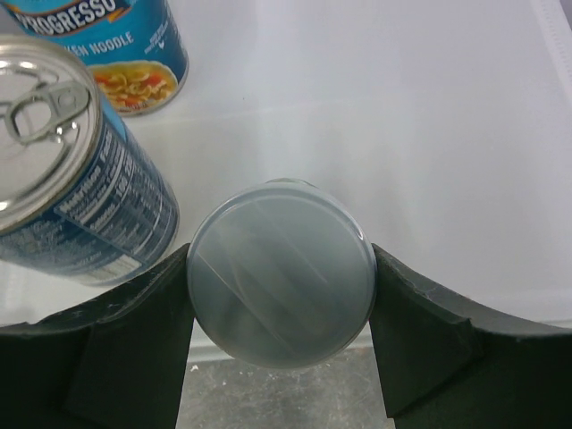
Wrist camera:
The point at (121, 26): more than 80 mm from the lens or not? Return a boolean. true
Report the depth value at the point at (441, 302). 87 mm
Say the depth of the point at (20, 281). 212 mm
Give me the direct distance from the point at (121, 26) to the point at (466, 357). 214 mm
Looking at this photo, would you say the point at (420, 316) is nearer to the camera than the point at (492, 90)? Return a boolean. true
